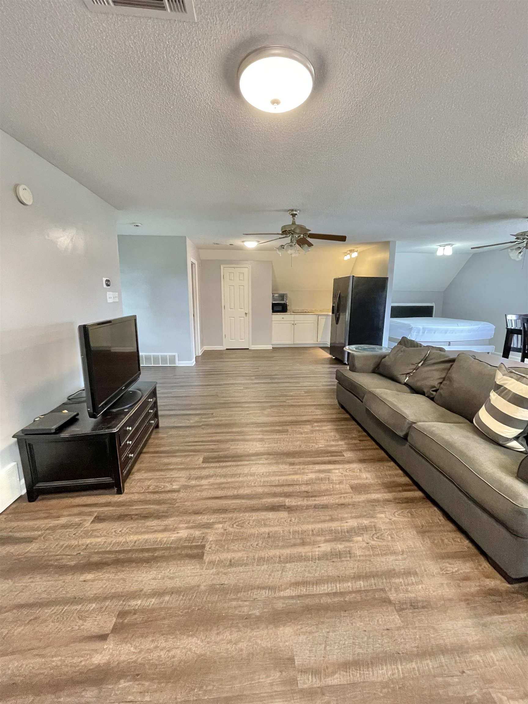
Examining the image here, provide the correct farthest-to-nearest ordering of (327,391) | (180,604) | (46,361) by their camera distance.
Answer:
(327,391) → (46,361) → (180,604)

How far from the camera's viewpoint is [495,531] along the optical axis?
1428 mm

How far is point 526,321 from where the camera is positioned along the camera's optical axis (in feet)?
12.4

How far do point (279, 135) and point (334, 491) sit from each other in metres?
2.40

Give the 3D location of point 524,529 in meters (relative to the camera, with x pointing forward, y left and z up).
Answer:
(1.29, -1.18, -0.80)

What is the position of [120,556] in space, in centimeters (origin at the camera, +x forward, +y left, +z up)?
(154, 77, -110)

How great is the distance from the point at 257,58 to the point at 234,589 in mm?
2324

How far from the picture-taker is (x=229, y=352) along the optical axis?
6.87 m

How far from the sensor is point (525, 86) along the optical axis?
1.38m

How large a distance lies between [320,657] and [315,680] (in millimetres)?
76

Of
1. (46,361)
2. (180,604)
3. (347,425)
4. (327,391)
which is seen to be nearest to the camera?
(180,604)

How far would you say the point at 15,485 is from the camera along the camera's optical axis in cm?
194

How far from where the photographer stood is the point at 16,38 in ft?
3.76

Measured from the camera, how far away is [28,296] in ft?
6.64

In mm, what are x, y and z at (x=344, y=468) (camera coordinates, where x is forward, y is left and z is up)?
(2314, -649, -943)

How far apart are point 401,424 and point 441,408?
504 millimetres

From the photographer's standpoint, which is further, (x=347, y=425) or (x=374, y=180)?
(x=347, y=425)

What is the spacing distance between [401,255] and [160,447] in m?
6.66

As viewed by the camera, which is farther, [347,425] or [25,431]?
[347,425]

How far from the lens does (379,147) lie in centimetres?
195

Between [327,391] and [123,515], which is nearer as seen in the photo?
[123,515]

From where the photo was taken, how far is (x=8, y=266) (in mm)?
1856

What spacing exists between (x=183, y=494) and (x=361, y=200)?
129 inches
